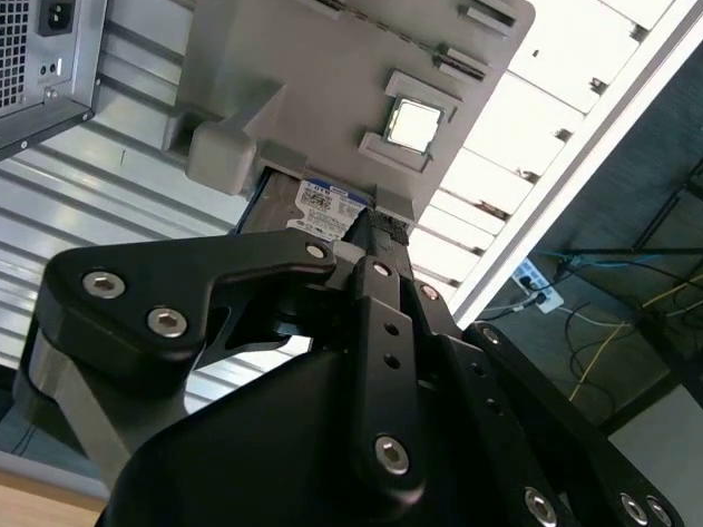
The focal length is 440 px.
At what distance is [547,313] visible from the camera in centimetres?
144.9

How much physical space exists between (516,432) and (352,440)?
36 millimetres

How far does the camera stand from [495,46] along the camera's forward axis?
1.009ft

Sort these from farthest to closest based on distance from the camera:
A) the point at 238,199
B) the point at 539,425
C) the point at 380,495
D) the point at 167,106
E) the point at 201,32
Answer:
the point at 238,199 > the point at 167,106 > the point at 201,32 > the point at 539,425 > the point at 380,495

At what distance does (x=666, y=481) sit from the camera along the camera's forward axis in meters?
1.467

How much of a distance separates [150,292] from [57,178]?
1.261 feet

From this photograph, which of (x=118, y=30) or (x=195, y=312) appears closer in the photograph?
(x=195, y=312)

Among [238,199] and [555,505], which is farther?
[238,199]

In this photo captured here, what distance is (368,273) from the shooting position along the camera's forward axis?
0.395 ft

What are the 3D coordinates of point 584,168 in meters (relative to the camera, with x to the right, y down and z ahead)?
(0.191, -0.078, 0.360)

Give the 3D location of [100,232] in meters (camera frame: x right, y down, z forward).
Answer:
(-0.235, -0.029, 0.409)

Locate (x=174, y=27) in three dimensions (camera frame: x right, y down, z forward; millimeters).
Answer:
(-128, -171, 314)

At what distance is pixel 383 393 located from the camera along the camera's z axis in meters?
0.078

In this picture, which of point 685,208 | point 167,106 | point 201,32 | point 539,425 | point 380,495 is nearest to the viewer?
point 380,495

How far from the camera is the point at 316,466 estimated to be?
0.068m

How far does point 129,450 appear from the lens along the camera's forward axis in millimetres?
64

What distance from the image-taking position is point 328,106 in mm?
333

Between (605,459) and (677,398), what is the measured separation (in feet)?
6.053

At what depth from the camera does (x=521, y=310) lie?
145.1 centimetres

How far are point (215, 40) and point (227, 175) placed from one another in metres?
0.154

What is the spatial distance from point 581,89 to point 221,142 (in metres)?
0.273

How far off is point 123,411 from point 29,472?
1.237 meters
